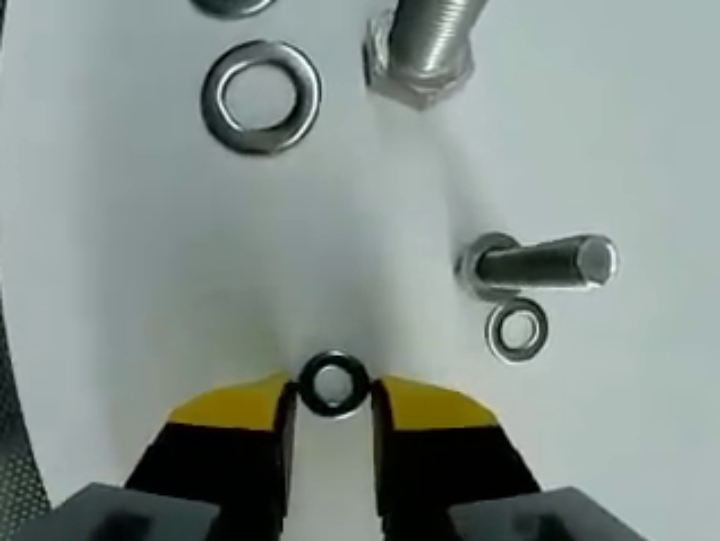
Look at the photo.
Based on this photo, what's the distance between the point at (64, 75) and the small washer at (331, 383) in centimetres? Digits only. 13.0
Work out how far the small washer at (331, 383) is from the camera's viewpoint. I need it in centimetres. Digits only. 13.1
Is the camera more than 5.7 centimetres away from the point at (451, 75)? Yes
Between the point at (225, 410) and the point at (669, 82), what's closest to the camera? point at (225, 410)
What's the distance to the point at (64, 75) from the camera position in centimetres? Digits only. 12.6
